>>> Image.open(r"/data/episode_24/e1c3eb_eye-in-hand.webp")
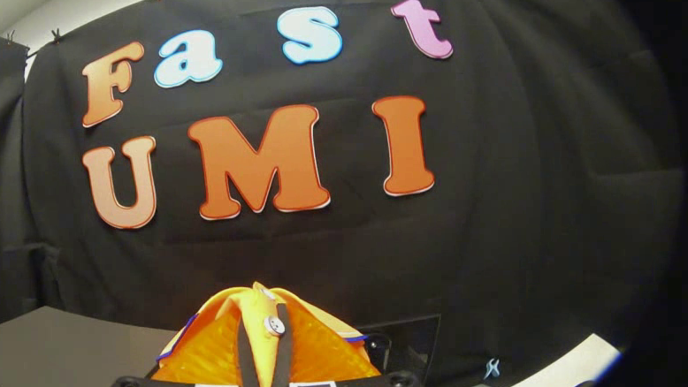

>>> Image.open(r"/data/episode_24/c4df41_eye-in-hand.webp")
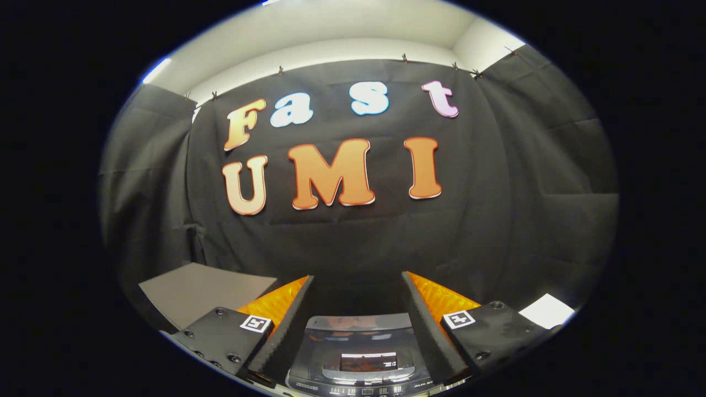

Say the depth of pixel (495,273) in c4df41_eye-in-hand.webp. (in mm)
About 811 millimetres from the camera.
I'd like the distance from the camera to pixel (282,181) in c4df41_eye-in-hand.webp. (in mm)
Close to 762 millimetres.
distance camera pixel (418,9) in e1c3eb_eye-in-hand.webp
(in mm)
I'd say 817 millimetres.
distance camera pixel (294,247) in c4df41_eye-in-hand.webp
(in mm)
Its depth is about 789 millimetres.
